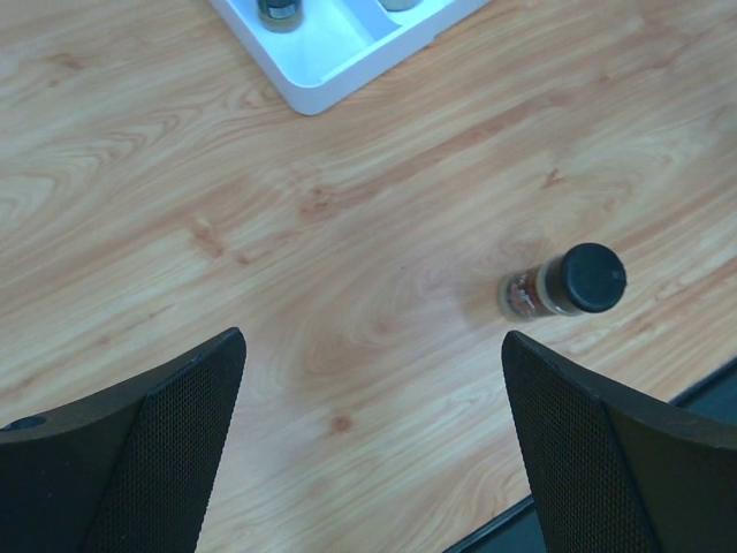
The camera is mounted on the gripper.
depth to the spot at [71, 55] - 34.9 centimeters
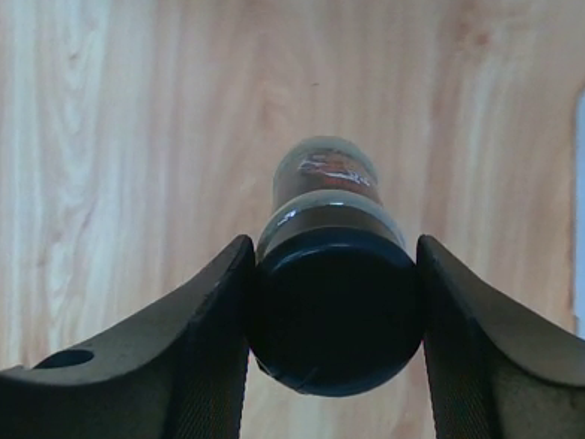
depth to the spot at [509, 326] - 8.6 centimeters
